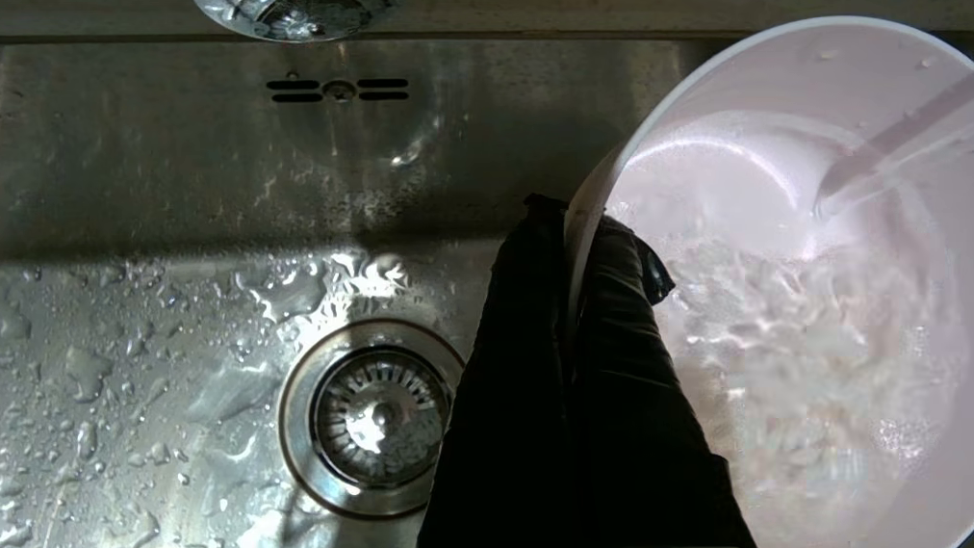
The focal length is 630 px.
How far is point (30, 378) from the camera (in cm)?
35.9
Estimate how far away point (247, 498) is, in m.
0.364
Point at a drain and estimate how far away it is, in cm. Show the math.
Position in the image: (376, 376)
Endpoints: (339, 509), (389, 321)
Apparent span = √((389 − 339)² + (509 − 321)²) = 195 px
Real span ≈ 11.5 cm
Depth = focal length × real span ÷ apparent span = 630 × 11.5 ÷ 195 = 37.2 cm
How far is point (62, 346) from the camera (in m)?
0.364
